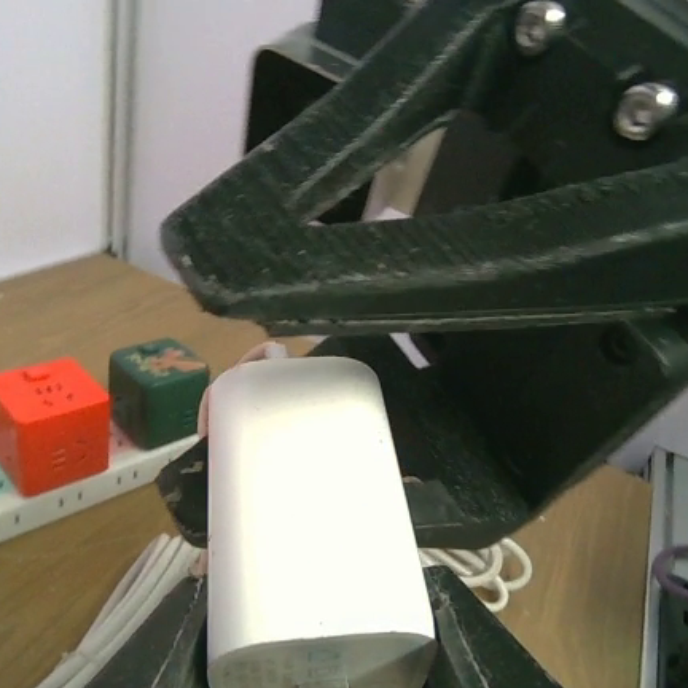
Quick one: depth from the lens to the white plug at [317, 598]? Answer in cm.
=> 7.5 cm
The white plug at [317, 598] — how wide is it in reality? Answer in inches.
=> 1.1 in
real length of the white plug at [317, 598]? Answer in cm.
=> 4.7 cm
